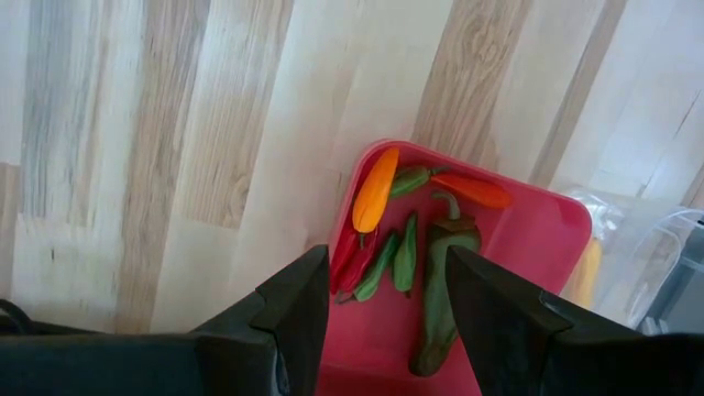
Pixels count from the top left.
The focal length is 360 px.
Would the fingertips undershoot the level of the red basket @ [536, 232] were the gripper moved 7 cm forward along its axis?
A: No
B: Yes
B
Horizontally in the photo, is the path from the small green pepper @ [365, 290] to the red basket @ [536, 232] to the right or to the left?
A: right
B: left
A
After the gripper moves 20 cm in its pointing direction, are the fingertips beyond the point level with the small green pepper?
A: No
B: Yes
B
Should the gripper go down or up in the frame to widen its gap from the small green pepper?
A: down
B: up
B
